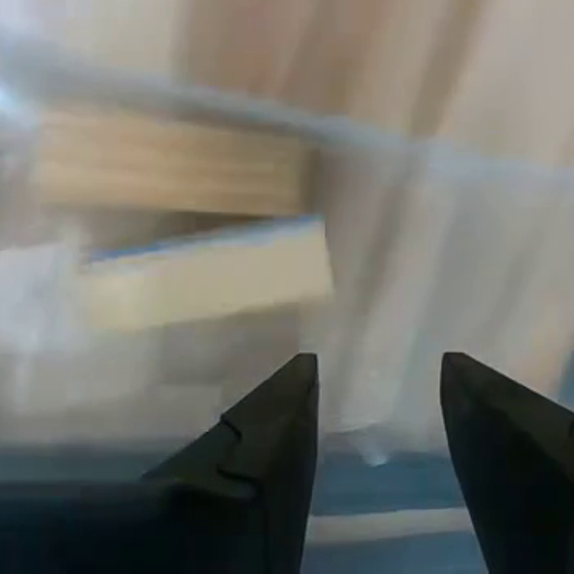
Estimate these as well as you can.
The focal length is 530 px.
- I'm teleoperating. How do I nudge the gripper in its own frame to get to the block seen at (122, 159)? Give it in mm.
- 70 millimetres left, 39 millimetres up, 57 millimetres forward
